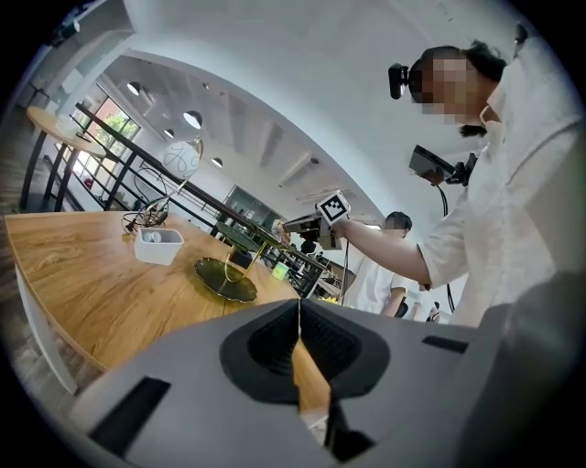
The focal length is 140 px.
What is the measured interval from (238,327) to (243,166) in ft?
20.58

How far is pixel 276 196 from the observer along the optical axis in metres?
6.03

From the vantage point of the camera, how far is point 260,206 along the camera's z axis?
20.356 feet

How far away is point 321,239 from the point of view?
15.65 inches

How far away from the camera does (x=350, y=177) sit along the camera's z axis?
1.66m

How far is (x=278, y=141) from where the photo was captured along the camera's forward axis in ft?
11.69

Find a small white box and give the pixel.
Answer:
(158, 244)

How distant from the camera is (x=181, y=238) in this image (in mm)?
363

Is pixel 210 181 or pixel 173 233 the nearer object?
pixel 173 233

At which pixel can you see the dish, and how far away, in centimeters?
(222, 281), 45.6 centimeters

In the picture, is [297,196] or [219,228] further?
[297,196]

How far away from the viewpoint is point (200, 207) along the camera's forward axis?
510.0cm

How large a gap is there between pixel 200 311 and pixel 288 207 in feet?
20.41

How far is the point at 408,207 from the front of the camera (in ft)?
7.50

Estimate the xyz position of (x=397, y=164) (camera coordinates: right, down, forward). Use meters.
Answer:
(1.857, -1.270, 2.025)

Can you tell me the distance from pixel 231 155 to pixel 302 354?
6410 millimetres

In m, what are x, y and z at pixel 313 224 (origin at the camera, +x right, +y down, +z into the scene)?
(0.051, -0.026, 0.384)

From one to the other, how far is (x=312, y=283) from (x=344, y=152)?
1757mm

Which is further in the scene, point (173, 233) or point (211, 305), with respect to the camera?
point (173, 233)
